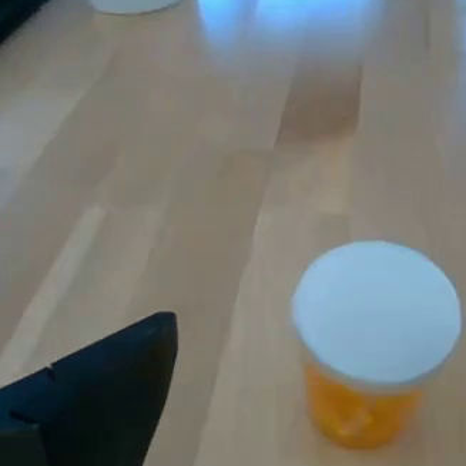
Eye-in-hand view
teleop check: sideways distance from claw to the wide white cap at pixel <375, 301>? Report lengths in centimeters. 1.4 right
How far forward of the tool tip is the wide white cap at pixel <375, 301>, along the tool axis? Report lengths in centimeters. 2.0
